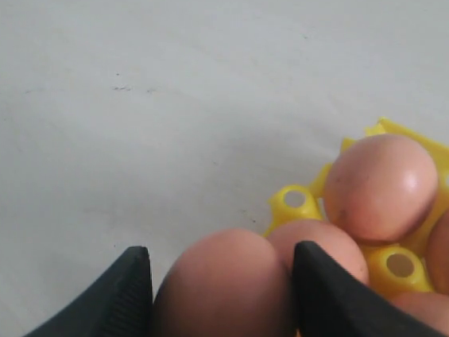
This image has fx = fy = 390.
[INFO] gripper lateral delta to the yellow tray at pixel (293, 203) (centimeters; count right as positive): 3.4
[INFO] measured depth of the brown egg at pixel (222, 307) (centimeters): 9.6
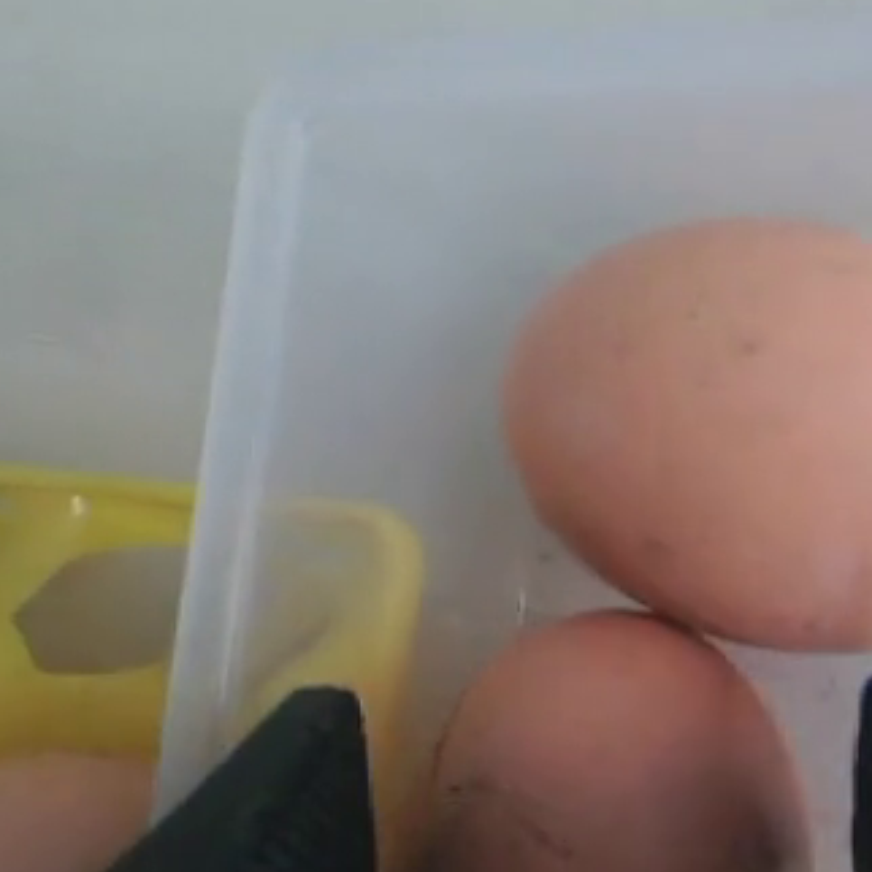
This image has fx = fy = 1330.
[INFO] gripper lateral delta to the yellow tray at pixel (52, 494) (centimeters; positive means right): -6.5
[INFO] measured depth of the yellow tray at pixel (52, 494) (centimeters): 15.9
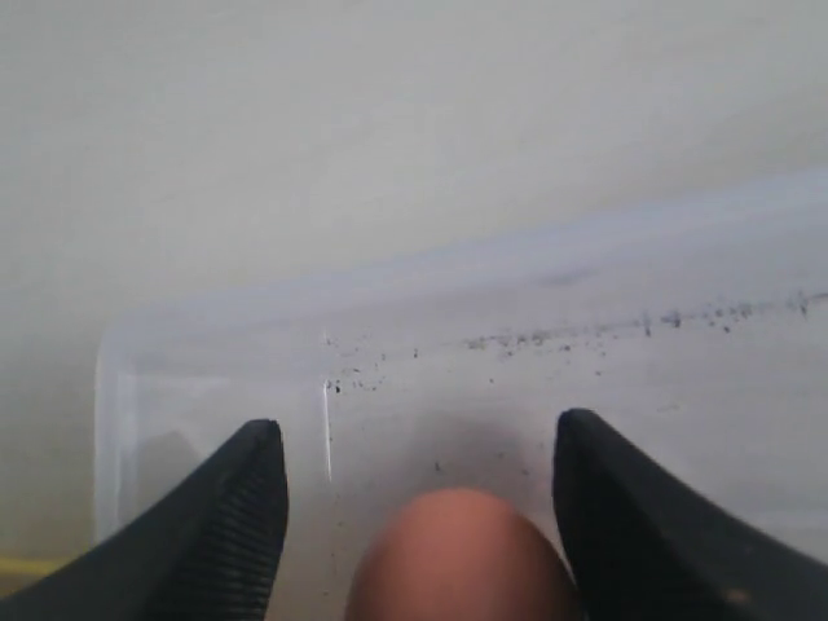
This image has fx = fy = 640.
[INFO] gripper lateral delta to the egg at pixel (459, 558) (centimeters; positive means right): 0.5
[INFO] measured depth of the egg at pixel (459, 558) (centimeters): 9.6
